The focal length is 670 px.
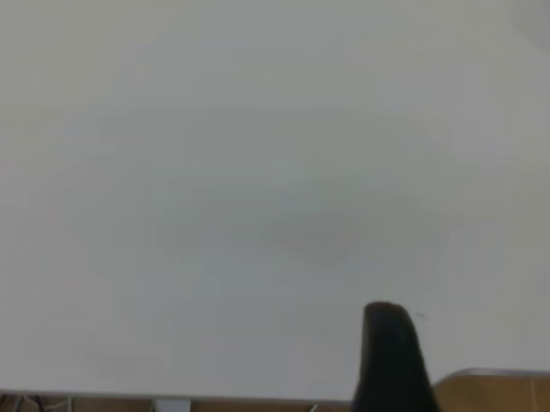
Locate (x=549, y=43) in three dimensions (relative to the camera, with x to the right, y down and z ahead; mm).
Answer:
(231, -138, 565)

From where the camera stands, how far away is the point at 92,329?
1.569ft

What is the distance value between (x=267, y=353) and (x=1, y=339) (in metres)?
0.187

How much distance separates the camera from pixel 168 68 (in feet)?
1.870

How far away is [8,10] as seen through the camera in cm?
60.3

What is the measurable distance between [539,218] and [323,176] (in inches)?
6.44

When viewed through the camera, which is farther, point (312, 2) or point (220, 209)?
point (312, 2)

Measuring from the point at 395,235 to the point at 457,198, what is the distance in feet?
0.189

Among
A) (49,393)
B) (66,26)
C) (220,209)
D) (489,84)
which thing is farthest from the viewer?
(66,26)

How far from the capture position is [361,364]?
4.03 inches

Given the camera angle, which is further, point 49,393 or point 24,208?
point 24,208

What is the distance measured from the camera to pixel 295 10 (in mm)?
591

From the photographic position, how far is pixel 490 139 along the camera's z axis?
529 mm

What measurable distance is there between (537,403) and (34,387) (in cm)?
98.4

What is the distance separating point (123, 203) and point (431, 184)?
23.8cm

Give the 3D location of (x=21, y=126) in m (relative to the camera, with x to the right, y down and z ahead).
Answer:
(-0.207, -0.065, 0.551)

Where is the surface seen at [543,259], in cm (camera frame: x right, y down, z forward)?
(19.4, 3.9, 48.6)

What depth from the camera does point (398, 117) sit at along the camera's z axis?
541 mm

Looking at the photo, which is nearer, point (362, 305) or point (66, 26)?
point (362, 305)

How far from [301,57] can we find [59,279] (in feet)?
0.872

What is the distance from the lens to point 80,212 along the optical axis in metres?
0.517

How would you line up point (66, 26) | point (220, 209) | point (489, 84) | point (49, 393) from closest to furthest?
1. point (49, 393)
2. point (220, 209)
3. point (489, 84)
4. point (66, 26)

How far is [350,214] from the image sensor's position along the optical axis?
1.665ft
